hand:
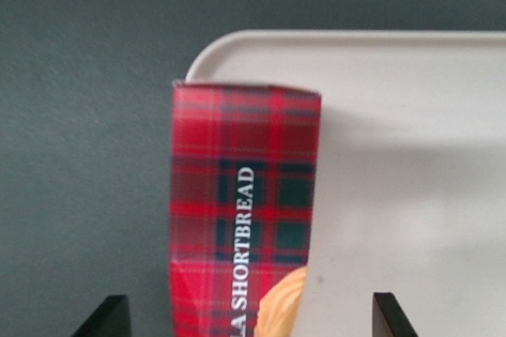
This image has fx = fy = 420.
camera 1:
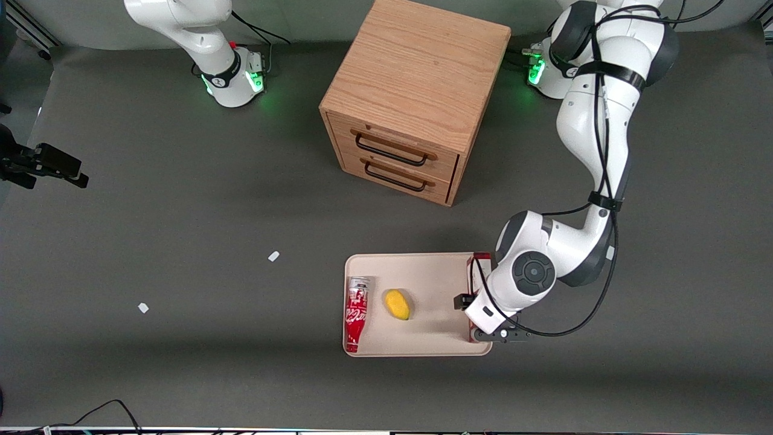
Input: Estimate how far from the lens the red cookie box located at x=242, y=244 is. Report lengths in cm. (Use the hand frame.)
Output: Approx. 11.4 centimeters
